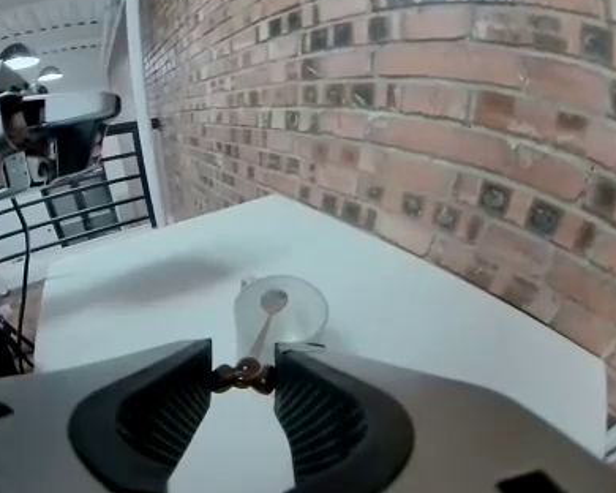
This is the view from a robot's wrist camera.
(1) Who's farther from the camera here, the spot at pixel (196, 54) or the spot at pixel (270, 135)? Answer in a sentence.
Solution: Depth comparison of the spot at pixel (196, 54) and the spot at pixel (270, 135): the farther is the spot at pixel (196, 54).
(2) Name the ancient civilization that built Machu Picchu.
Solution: Machu Picchu was built by the Inca.
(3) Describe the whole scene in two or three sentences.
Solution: A gripper with two dark, ridged fingertips holds a spoon-like utensil with a brown, beaded handle over a pale, translucent cup. The cup stands on a plain white surface beside a brick wall. Black railings and hanging lamps can be seen in the background on the left.
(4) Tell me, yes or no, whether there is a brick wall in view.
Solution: Yes, a brick wall runs along the right side of the scene.
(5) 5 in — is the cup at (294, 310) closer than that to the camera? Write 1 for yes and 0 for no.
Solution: 0
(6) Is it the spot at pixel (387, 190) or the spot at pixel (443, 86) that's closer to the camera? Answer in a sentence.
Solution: Between the spot at pixel (387, 190) and the spot at pixel (443, 86), the one more in the foreground is the spot at pixel (443, 86).
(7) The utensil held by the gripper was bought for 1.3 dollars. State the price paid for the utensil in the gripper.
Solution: 1.3 dollars
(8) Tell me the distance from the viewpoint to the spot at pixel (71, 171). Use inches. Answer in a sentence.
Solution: The camera sees the spot at pixel (71, 171) at a depth of 7.1 in.
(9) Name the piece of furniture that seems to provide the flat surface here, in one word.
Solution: Table
